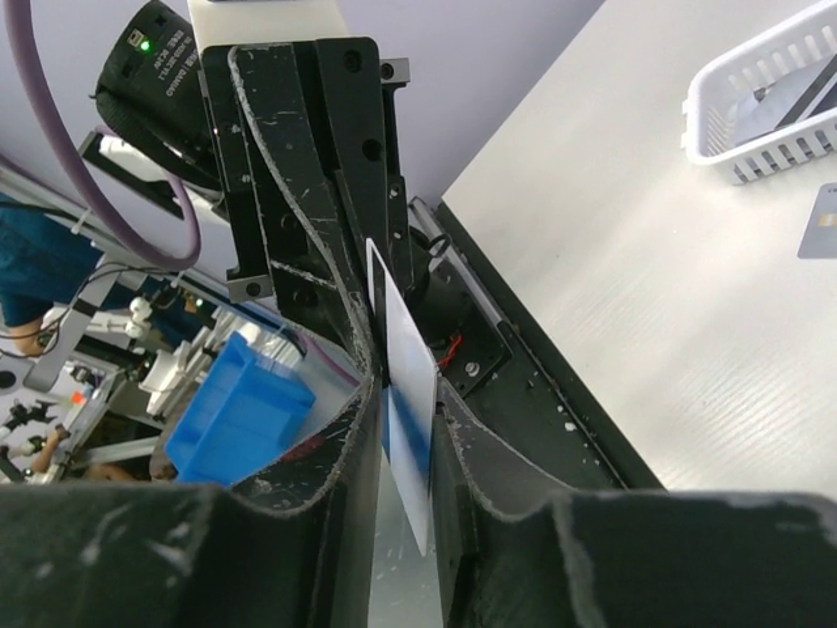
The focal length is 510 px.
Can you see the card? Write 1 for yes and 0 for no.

1

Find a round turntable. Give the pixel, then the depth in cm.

I can't answer that: there isn't a round turntable in the photo.

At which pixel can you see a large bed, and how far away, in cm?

I can't spot any large bed.

